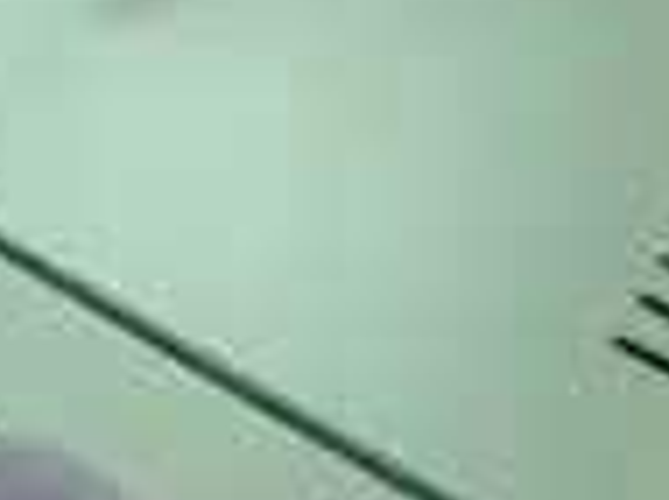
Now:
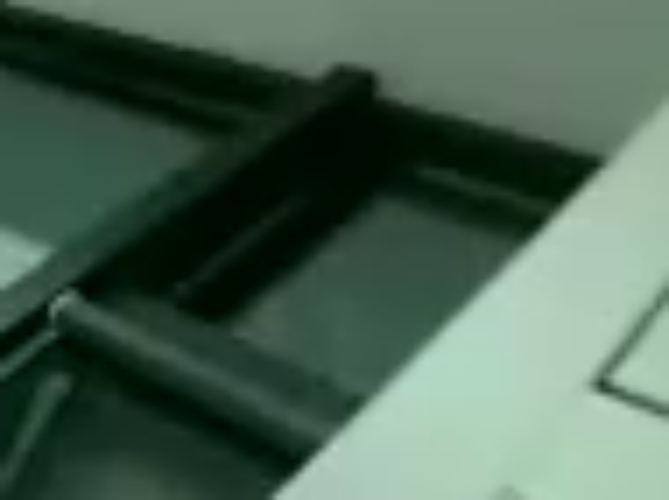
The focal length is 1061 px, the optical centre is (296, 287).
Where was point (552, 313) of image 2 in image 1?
out of view
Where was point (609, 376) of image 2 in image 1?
out of view
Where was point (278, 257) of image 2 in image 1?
hidden
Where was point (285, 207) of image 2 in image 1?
out of view
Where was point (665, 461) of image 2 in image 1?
out of view
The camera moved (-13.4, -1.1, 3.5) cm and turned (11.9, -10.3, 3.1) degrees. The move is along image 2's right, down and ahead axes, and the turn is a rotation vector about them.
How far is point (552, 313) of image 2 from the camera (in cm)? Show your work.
In image 1: out of view, so can't triangulate
Depth ≈ 20.6 cm
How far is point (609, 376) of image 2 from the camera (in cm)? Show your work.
In image 1: out of view, so can't triangulate
Depth ≈ 18.9 cm
